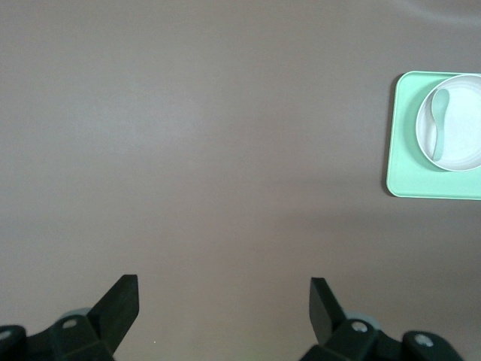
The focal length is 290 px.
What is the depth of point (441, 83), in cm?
58.4
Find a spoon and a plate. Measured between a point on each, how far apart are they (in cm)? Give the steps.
Spoon: at (440, 101), depth ≈ 60.2 cm
Plate: at (461, 150), depth ≈ 61.5 cm
Offset in the image plane ≈ 11.5 cm
Depth offset = 61.5 - 60.2 = 1.3 cm
Total distance = √(offset in the image plane² + depth offset²) = √(11.5² + 1.3²) = 11.6 cm
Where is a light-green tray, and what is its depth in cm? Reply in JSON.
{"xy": [413, 177], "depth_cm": 63.3}
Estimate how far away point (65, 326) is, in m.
0.104
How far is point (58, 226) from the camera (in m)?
0.648
